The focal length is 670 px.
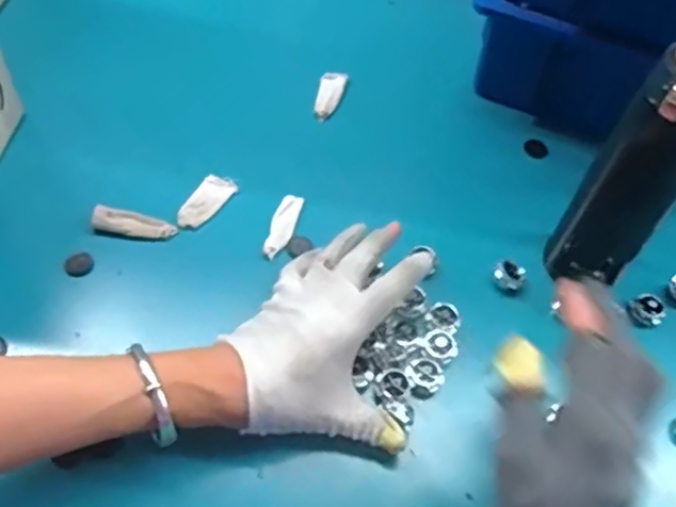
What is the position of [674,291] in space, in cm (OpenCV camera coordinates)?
(27.0, 3.0, 54.0)

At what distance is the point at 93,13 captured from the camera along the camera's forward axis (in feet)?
2.30

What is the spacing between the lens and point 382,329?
0.50 metres

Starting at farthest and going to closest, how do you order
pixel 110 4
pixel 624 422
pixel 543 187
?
pixel 110 4, pixel 543 187, pixel 624 422

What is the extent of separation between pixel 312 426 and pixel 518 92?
37.8 cm

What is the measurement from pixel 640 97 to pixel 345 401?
0.885 ft

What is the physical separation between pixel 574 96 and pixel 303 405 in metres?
0.37

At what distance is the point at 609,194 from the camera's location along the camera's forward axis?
475 millimetres

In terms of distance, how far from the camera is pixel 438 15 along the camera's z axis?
73.6 centimetres

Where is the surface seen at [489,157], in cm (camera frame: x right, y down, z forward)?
(14.2, -9.0, 62.9)

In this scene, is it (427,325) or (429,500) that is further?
(427,325)

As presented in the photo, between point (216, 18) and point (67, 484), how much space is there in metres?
0.48

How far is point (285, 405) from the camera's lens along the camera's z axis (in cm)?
42.8

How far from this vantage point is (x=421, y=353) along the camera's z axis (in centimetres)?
49.0

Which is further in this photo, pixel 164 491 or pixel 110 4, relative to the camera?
pixel 110 4

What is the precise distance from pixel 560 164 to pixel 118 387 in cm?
43.1

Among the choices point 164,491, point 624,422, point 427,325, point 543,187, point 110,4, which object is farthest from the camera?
point 110,4

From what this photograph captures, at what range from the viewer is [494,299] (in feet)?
1.75

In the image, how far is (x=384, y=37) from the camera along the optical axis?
0.70m

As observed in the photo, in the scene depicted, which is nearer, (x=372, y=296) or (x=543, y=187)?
(x=372, y=296)

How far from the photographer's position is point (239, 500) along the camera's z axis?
1.427ft

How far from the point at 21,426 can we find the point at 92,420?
3.6 centimetres

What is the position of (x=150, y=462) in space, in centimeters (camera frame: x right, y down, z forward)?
(-12.1, 13.5, 43.4)
